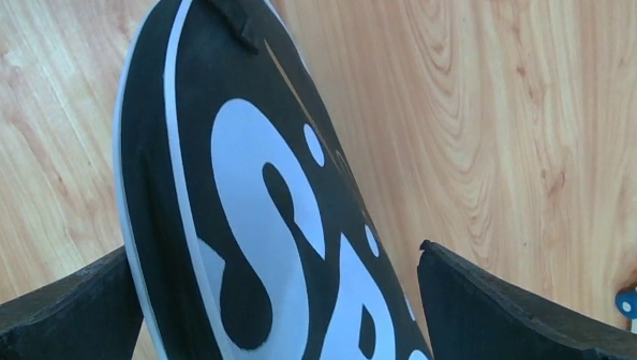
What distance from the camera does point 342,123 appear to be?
346mm

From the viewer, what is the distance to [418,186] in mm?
381

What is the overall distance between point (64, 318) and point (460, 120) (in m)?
0.339

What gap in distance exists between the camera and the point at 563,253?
0.451 m

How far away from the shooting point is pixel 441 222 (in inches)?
15.64

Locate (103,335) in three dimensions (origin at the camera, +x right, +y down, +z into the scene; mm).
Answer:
(-52, 37, 106)

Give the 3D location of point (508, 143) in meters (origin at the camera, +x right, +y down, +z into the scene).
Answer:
(0.157, -0.030, 0.396)

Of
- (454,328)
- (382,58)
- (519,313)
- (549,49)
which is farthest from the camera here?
(549,49)

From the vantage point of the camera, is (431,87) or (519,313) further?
(431,87)

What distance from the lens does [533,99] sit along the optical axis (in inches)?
15.39

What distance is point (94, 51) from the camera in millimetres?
282

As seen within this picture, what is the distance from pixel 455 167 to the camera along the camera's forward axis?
387mm

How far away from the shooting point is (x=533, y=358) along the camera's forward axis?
0.083 meters

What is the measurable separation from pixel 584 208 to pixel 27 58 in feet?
1.534

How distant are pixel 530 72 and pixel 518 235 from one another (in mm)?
143

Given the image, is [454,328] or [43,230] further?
[43,230]

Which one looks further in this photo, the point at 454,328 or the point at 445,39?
the point at 445,39

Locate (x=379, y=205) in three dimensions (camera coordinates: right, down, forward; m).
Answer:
(0.048, 0.020, 0.374)

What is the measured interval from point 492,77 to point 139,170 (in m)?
0.333

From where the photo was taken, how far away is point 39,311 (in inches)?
3.34

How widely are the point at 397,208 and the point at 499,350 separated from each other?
287 mm

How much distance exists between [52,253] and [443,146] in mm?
302

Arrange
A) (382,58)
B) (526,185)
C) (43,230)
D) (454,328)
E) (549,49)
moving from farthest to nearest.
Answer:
(526,185) → (549,49) → (382,58) → (43,230) → (454,328)
